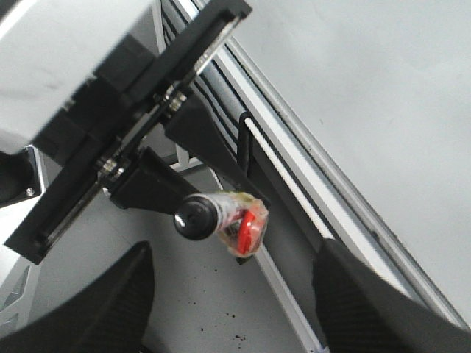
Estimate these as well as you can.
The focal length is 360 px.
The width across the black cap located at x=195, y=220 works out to 0.5 in.
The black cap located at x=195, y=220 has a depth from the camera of 4.4 in.
